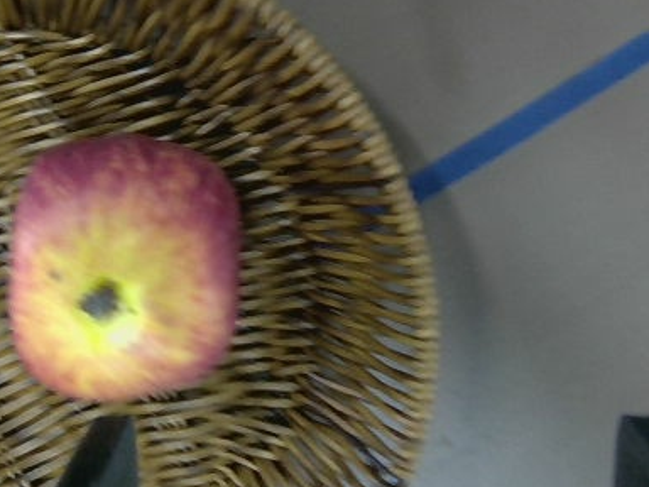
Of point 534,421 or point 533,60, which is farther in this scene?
point 534,421

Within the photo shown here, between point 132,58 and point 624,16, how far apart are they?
0.162m

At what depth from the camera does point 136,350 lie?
0.201 meters

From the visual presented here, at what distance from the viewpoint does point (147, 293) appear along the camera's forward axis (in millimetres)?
197

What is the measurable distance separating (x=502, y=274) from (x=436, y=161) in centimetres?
4.9

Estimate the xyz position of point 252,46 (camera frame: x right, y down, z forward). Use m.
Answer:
(-0.021, -0.057, 0.224)

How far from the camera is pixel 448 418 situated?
303 millimetres

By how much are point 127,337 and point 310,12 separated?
4.73 inches

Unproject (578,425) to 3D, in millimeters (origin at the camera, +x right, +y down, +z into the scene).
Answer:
(96, 68, 308)

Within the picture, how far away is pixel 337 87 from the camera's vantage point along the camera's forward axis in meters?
0.221

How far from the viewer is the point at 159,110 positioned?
25.3 cm

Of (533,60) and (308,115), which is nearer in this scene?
(308,115)

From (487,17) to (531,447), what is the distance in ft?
0.532

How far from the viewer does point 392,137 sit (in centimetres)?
26.8

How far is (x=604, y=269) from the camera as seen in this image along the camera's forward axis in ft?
0.945

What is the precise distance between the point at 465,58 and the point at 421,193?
0.159 feet

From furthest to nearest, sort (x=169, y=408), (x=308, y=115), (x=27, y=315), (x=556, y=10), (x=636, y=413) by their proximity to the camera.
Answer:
(x=636, y=413)
(x=169, y=408)
(x=556, y=10)
(x=308, y=115)
(x=27, y=315)

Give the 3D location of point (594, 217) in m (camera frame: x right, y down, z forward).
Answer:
(0.095, -0.009, 0.281)

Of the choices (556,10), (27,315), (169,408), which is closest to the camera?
(27,315)

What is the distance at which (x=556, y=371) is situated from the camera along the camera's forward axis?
0.300 metres

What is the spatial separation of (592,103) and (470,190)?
0.050 meters

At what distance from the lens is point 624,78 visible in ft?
0.875

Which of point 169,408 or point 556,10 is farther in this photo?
point 169,408
